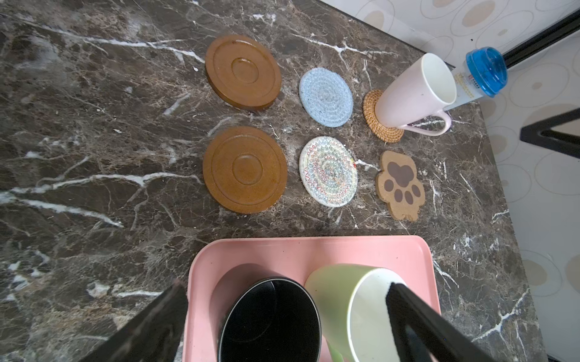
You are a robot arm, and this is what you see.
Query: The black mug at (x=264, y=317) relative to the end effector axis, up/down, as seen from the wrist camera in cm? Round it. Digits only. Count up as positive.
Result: -15
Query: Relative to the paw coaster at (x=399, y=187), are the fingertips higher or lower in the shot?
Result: lower
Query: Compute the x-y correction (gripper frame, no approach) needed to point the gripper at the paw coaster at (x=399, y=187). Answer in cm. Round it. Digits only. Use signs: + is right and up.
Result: [21, -9]
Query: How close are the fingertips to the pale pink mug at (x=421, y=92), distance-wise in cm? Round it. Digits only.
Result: 33
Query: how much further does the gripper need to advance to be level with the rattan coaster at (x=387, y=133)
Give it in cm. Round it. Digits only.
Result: 33
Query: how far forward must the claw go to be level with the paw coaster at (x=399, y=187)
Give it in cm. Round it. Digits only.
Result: 26
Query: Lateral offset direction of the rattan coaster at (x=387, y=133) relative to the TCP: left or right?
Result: right
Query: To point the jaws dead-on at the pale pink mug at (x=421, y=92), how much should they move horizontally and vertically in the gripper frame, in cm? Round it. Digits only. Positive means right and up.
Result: [20, 6]
